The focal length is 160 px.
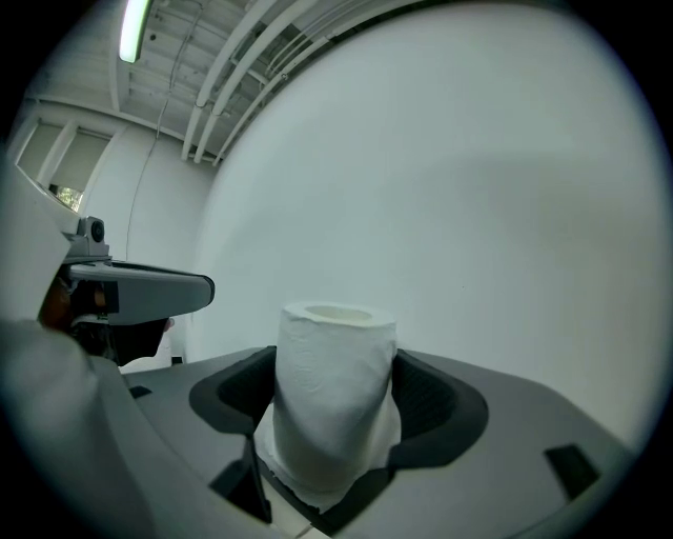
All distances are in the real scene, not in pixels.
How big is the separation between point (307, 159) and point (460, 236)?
26.7cm

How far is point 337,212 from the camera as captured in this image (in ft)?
0.62

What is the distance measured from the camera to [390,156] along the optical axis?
155 mm

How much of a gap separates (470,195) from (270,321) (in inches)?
11.41

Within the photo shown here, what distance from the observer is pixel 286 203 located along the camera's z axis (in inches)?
10.27

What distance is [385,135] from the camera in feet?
0.54

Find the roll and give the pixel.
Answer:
(334, 392)

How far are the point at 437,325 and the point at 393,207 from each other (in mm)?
117

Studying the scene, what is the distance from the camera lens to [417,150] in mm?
137

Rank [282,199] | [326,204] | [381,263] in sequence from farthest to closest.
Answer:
[282,199]
[326,204]
[381,263]

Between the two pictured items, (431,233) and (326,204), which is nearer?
(431,233)

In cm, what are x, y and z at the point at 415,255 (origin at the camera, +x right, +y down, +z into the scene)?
(7.1, -1.3, 13.2)

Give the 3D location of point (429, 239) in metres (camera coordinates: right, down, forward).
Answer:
(0.082, -0.026, 0.126)

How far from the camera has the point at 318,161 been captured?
22.9cm

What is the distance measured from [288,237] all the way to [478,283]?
0.24 metres

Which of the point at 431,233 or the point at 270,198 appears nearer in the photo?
the point at 431,233

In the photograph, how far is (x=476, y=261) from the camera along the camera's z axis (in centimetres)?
10.2

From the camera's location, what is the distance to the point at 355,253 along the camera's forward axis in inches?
6.58
